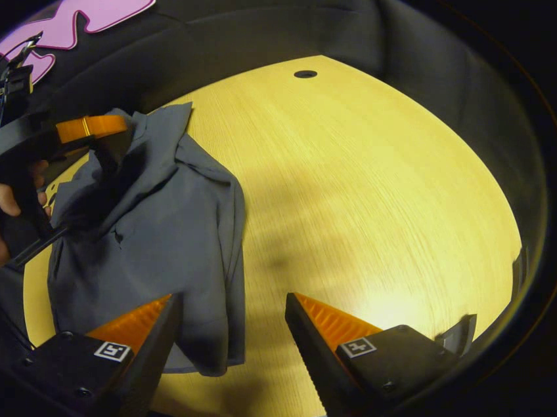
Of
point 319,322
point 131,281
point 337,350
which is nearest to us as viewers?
point 337,350

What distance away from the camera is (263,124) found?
304 mm

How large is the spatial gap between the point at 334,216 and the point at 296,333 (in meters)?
0.13

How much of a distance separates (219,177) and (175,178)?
91 mm

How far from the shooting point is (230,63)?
40.7 centimetres

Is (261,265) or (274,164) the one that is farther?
(274,164)

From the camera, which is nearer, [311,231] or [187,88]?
[311,231]

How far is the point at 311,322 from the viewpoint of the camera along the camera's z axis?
101mm

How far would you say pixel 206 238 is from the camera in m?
0.20

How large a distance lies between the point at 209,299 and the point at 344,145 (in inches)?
9.76

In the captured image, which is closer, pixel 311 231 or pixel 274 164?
pixel 311 231

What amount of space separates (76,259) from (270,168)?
367 mm

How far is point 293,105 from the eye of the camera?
0.32 meters

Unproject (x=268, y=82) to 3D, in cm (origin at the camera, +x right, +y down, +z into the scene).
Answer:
(-0.3, -31.3, 38.6)

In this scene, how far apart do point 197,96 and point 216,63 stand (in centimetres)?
11.3

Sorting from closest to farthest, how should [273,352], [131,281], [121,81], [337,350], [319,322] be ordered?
[337,350]
[319,322]
[273,352]
[131,281]
[121,81]

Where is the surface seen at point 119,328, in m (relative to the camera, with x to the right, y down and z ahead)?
(-0.077, 0.074, 0.068)

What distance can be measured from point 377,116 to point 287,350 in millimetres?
350

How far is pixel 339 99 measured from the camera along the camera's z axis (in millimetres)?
306

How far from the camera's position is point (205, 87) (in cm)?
44.7

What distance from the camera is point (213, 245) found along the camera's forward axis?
0.19 m

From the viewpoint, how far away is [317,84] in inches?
13.58

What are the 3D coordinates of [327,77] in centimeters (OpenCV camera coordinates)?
(12.4, -30.6, 35.5)
